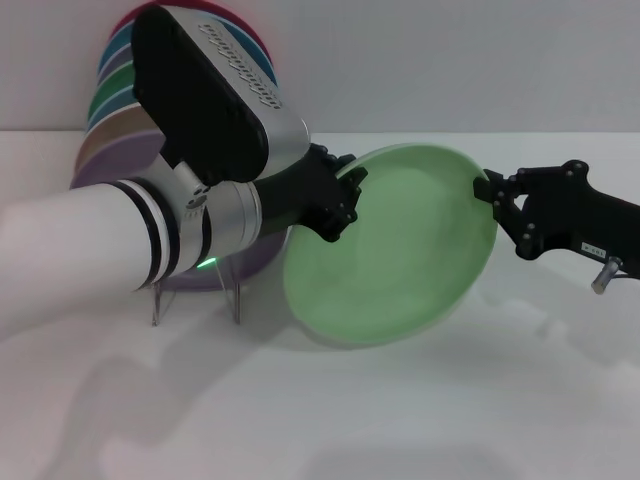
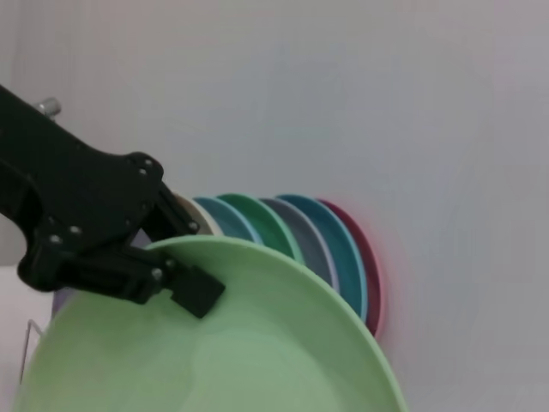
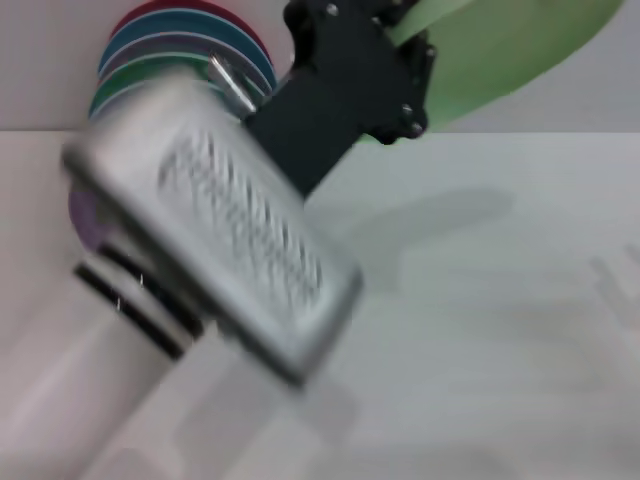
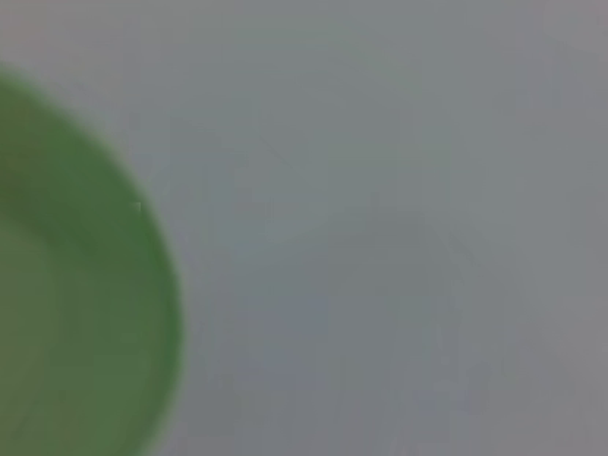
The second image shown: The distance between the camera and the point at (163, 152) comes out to 71.3 cm.
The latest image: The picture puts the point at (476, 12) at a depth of 44.7 cm.
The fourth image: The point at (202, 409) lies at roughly 52.7 cm from the camera.
